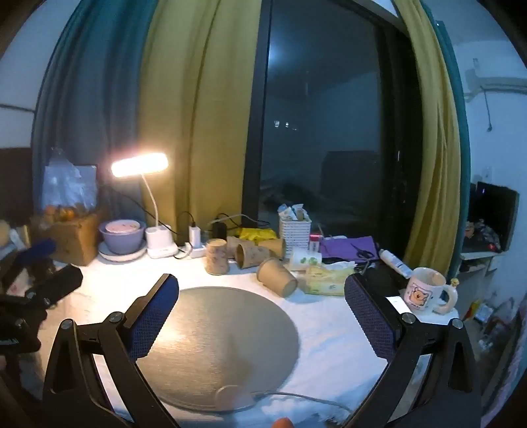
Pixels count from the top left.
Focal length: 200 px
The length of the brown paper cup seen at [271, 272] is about four inches.
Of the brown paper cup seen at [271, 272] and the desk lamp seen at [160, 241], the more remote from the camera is the desk lamp.
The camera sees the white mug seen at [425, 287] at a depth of twelve inches.
